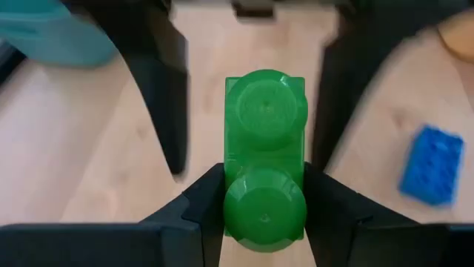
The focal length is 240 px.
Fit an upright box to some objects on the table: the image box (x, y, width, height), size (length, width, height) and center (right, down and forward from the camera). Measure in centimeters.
- blue toy brick: [399, 126, 65, 79], [6.2, 3.5, 2.1], [16.2, 2.8, 20.0] cm

